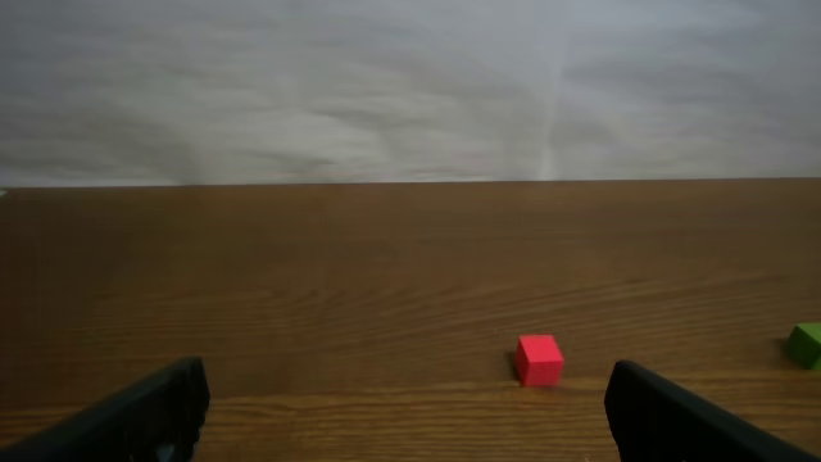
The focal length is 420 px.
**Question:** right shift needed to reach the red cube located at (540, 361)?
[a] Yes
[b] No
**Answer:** a

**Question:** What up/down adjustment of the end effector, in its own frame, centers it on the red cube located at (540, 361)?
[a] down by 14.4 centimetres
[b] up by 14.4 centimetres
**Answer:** a

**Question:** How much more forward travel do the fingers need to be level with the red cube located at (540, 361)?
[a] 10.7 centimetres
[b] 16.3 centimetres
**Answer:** b

